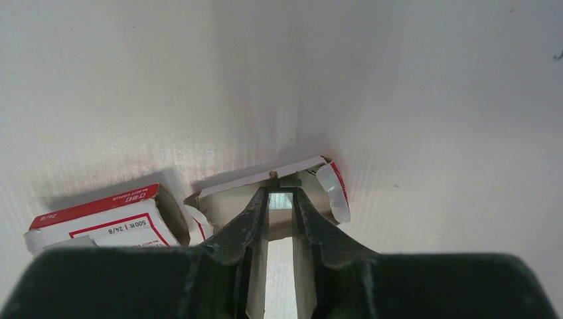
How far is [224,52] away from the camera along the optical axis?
12.5 centimetres

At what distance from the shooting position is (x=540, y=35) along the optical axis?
130 mm

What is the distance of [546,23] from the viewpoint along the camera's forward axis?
0.128 metres

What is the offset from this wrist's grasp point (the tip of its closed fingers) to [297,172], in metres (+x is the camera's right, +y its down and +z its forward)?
(0.008, -0.011, -0.005)

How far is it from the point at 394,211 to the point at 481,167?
5.2 centimetres

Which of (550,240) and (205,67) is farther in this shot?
(550,240)

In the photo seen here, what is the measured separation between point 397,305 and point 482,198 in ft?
0.561

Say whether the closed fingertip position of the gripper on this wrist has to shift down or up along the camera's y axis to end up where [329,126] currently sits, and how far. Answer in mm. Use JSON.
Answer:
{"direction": "up", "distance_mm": 34}

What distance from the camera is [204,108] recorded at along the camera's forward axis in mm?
134

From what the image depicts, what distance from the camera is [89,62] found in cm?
12.3

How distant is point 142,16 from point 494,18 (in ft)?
0.503

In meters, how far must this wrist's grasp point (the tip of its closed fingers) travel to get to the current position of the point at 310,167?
0.021

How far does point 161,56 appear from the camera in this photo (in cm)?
12.4

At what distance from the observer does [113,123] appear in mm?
135

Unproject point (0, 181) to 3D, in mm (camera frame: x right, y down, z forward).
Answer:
(-143, 11, 143)

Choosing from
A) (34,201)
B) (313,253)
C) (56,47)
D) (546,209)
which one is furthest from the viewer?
(546,209)

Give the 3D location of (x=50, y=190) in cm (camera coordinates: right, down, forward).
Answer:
(-12.1, 1.6, 14.6)

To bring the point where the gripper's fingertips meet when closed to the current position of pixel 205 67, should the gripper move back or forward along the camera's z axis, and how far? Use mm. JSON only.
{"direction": "back", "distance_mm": 22}

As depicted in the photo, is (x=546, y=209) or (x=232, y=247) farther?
(x=546, y=209)

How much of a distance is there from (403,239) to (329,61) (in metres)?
0.117

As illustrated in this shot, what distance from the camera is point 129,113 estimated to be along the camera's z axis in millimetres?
133

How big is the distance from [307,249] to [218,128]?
0.085m

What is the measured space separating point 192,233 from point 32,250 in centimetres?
7.3

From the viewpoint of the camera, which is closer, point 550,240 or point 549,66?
point 549,66

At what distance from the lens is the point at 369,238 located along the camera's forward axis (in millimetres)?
172

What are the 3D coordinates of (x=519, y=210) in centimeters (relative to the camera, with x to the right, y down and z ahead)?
(14.3, 3.1, 17.1)

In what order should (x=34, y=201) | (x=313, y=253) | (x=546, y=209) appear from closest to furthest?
(x=313, y=253)
(x=34, y=201)
(x=546, y=209)
